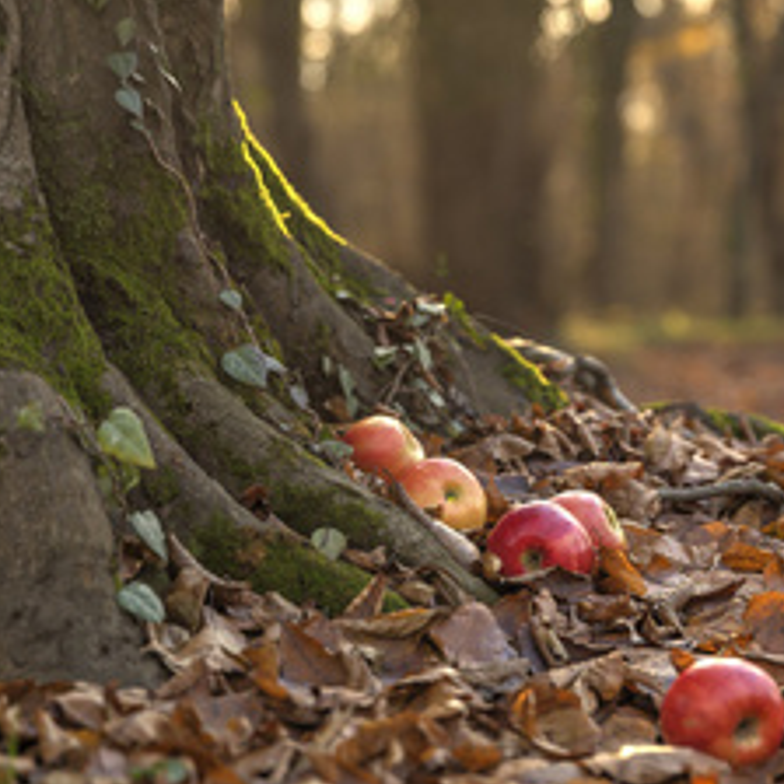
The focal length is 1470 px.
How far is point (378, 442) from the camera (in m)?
3.906
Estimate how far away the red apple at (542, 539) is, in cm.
347.1
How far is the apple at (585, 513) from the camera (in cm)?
365.0
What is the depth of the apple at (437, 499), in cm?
373.6
